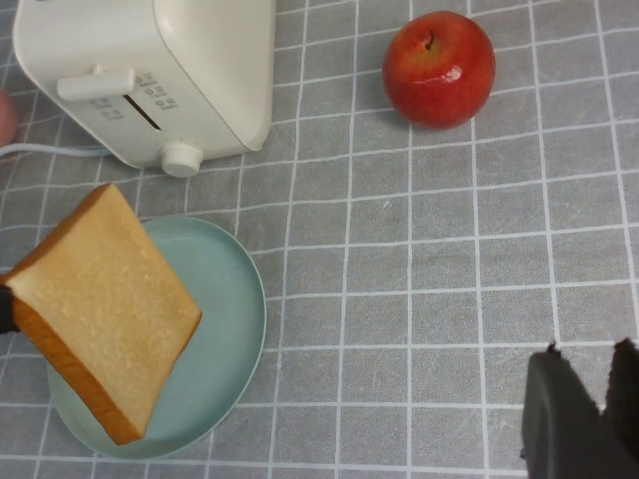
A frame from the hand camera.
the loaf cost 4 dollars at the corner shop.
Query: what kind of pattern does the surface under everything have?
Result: it's grey with a grid of white lines.
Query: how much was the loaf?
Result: 4 dollars
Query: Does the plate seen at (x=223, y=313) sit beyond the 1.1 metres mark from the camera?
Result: No
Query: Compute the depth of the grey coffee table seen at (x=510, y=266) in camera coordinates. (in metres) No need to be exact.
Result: 0.40
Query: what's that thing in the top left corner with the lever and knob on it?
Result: it's a white toaster.
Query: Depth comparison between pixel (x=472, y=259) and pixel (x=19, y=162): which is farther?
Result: pixel (x=19, y=162)
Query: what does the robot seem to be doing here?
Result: it looks like it's moving a slice of bread onto or off a plate.
